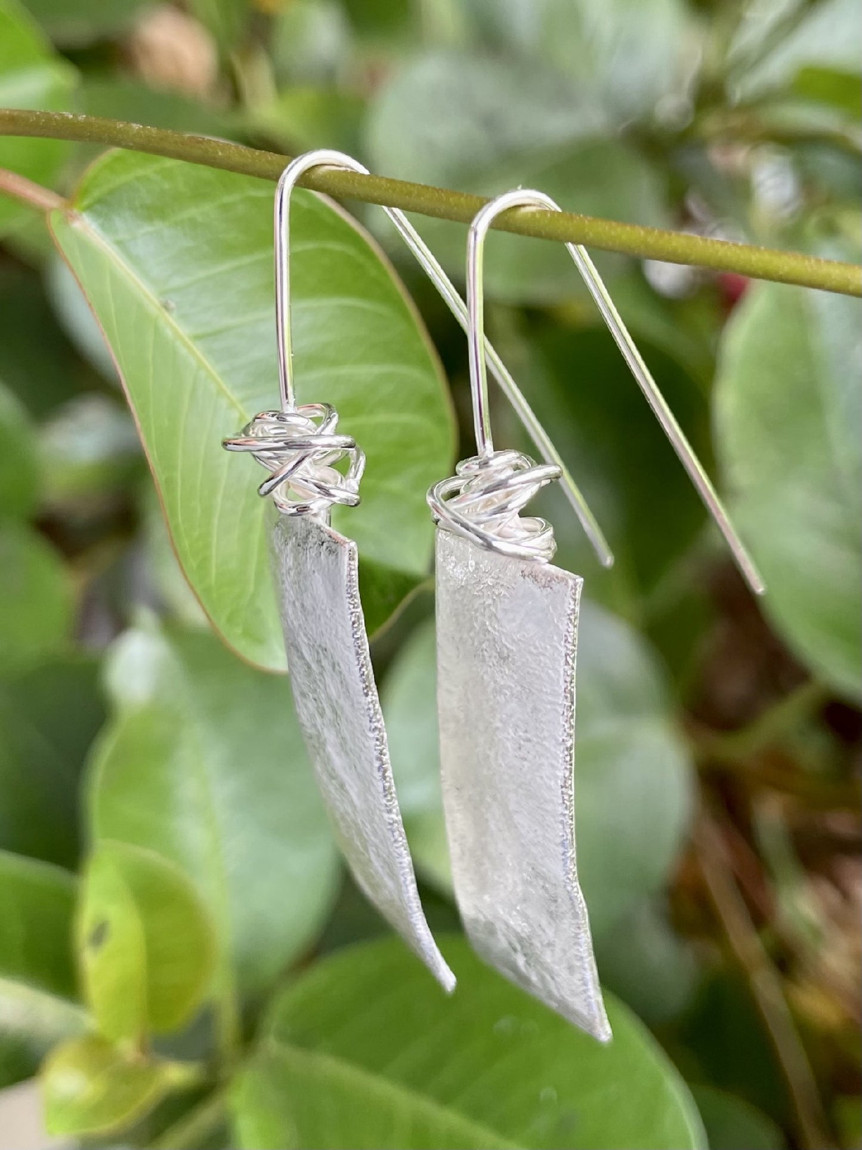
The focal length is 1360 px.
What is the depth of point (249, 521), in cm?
8.9
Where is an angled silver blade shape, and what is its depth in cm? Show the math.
Position in the image: (513, 770)
Endpoints: (485, 549), (547, 1004)
Size in pixels = sqrt((547 - 485)^2 + (1004 - 549)^2) = 459 px
Physical size: about 2.4 cm
Distance = focal length * physical size / size in pixels = 1360 * 2.4 / 459 = 7.1 cm
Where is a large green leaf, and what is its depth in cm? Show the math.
Position in the image: (224, 367)
Endpoints: (141, 157), (383, 619)
Size in pixels = sqrt((383 - 141)^2 + (619 - 157)^2) = 522 px
Physical size: about 3.5 cm
Distance = focal length * physical size / size in pixels = 1360 * 3.5 / 522 = 9.1 cm
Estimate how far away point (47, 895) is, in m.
0.12
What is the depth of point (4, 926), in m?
0.12
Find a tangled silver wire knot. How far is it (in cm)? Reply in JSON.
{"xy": [302, 459], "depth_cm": 7.0}
